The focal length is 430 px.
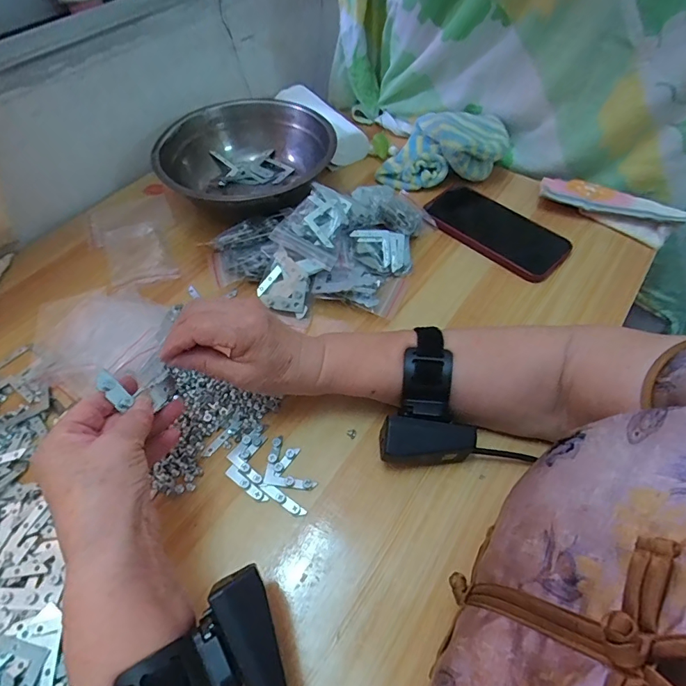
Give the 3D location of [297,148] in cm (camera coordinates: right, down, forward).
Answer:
(-6.1, -26.0, 57.3)

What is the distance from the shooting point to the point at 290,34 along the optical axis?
0.680 meters

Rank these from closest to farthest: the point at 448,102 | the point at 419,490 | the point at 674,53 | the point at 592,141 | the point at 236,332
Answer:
the point at 236,332 < the point at 419,490 < the point at 674,53 < the point at 592,141 < the point at 448,102

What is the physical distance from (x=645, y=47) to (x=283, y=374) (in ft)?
1.686

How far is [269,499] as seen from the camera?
0.329 m

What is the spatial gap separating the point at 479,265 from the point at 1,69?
53.8cm

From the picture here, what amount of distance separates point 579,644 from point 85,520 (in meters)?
0.232

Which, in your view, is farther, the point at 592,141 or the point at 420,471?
the point at 592,141

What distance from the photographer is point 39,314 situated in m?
0.438

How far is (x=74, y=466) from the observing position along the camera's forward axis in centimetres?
23.8

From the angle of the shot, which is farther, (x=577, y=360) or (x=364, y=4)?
(x=364, y=4)

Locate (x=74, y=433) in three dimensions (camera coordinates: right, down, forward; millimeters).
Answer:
(-164, 56, 261)

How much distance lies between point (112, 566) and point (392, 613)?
181mm

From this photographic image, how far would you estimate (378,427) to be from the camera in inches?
14.10

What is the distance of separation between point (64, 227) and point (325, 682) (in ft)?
1.901

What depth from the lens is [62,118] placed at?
1.660ft

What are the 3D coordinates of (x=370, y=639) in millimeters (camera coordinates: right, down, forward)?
(18, 196, 279)

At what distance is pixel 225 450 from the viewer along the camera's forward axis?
354 mm

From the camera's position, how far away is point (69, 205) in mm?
554

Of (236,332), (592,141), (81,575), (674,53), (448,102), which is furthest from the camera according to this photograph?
(448,102)

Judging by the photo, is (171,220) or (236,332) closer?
(236,332)

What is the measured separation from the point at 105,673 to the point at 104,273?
384 millimetres

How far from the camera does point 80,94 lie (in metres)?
0.510
